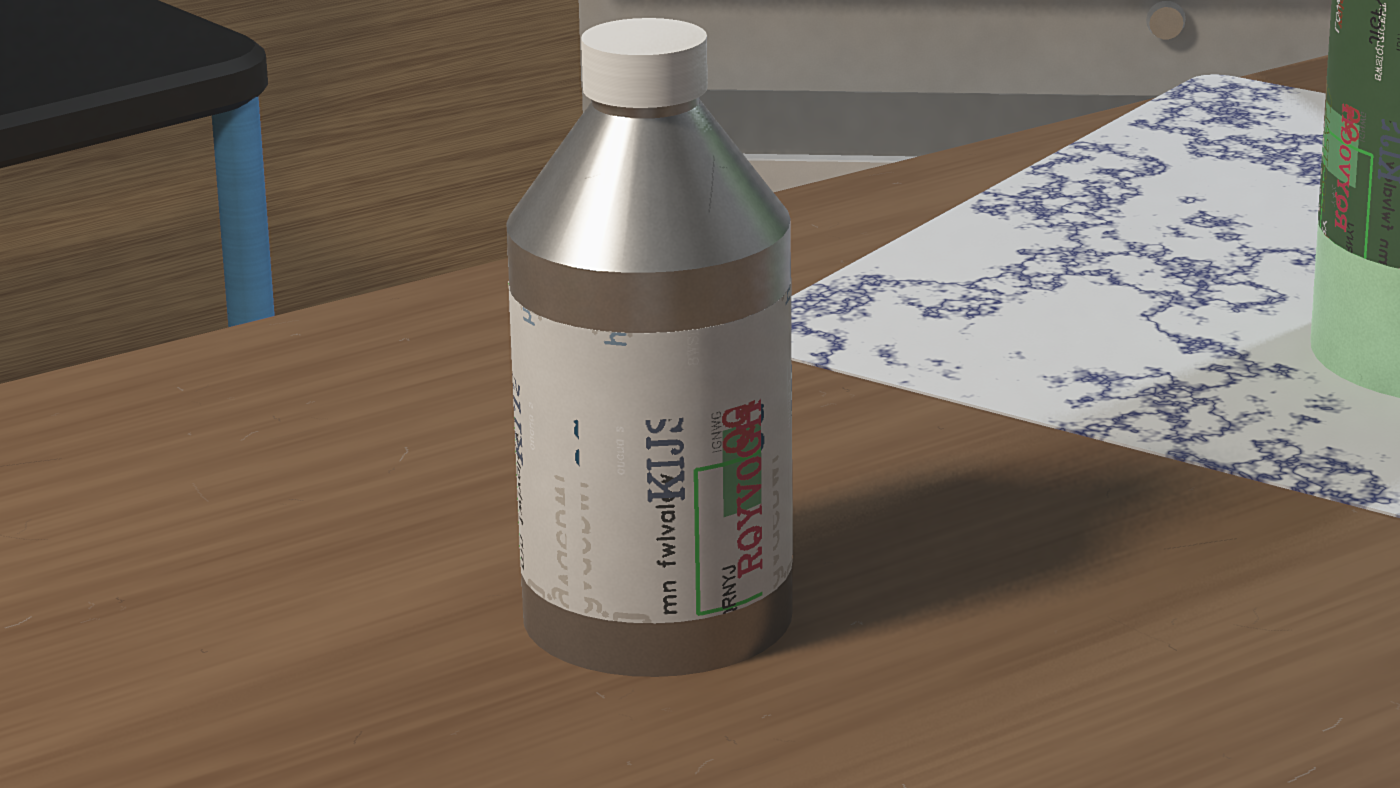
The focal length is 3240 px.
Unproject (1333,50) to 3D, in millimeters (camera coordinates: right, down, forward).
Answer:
(185, -100, 947)

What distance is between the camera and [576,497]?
791 millimetres

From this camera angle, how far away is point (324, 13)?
11.675 ft

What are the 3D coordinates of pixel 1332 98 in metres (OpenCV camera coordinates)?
(0.185, -0.087, 0.950)

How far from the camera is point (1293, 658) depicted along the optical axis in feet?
2.652

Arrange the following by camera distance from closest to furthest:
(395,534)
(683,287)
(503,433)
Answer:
(683,287) → (395,534) → (503,433)

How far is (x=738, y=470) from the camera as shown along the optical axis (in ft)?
2.593

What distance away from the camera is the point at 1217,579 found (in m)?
0.849

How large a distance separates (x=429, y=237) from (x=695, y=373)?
2.153 metres

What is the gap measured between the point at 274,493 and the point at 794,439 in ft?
0.491

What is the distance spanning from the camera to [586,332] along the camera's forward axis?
0.772 metres

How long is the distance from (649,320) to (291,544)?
0.159 meters

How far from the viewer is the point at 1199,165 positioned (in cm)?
114.5

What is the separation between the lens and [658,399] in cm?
77.5

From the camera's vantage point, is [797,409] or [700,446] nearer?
[700,446]

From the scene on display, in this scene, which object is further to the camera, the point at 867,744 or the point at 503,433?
the point at 503,433

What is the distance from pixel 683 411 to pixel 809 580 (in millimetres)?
93
